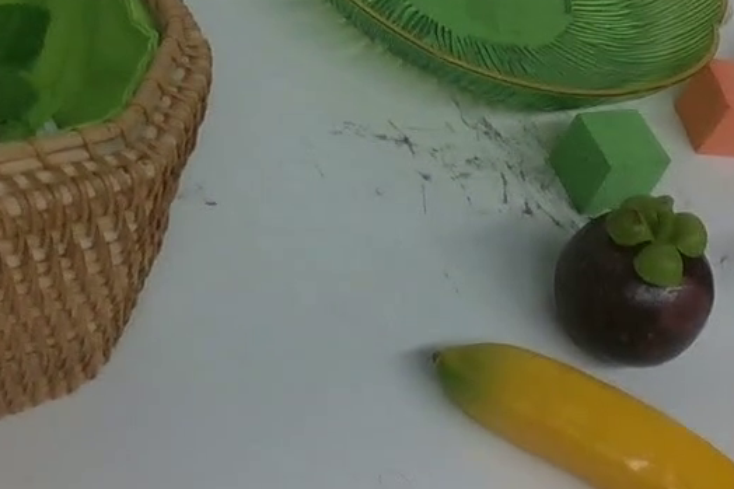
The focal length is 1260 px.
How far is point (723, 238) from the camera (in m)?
0.60
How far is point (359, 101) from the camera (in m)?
0.60
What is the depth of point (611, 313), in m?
0.50
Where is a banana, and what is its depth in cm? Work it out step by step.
Location: (573, 419)
Opposite edges: (580, 477), (638, 399)
Size in pixels = sqrt((638 - 580)**2 + (477 - 399)**2) = 97 px
Real size ~ 3.6 cm
Depth = focal length * real size / size in pixels = 1260 * 3.6 / 97 = 46.8 cm
